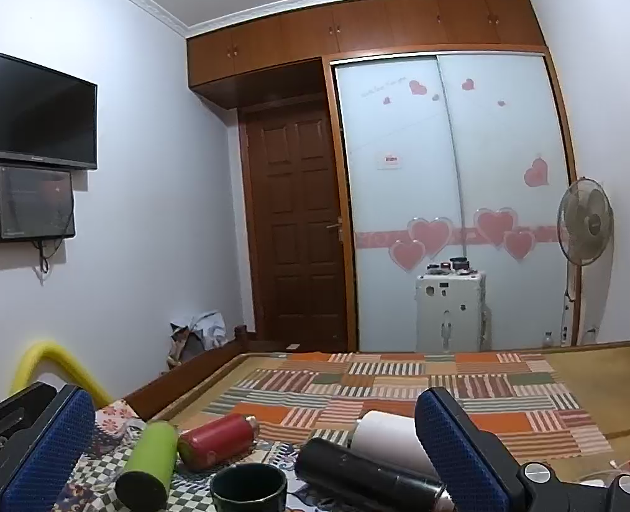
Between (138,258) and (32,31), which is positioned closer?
(32,31)

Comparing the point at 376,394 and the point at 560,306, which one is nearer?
the point at 376,394

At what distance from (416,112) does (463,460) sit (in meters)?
2.425

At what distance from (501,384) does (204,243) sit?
2.129 meters

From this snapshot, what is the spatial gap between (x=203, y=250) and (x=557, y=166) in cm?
246.0

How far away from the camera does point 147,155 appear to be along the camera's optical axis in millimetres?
2021

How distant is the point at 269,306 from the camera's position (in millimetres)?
3181

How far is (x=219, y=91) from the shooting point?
106.61 inches

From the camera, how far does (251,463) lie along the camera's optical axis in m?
0.344

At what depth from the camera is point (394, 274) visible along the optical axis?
234.1 centimetres

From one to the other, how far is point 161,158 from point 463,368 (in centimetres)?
199.2

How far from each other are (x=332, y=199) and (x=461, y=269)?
4.265ft

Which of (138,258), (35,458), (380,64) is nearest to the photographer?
(35,458)

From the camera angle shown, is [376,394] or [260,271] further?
[260,271]

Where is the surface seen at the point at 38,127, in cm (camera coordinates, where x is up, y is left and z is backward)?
(53.6, 104.9, -115.9)

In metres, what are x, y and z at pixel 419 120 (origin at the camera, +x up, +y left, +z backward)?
(0.841, -0.667, -2.236)

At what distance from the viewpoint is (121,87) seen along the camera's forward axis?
5.849 ft

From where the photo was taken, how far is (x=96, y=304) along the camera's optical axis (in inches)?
61.16

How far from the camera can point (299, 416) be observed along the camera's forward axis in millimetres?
1033

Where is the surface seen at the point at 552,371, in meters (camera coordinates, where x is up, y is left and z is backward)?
(-0.385, -0.879, -1.153)

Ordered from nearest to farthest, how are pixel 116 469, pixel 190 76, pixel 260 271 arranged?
pixel 116 469 → pixel 190 76 → pixel 260 271

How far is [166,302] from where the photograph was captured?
2.120 metres

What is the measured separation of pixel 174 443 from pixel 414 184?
209.8 cm
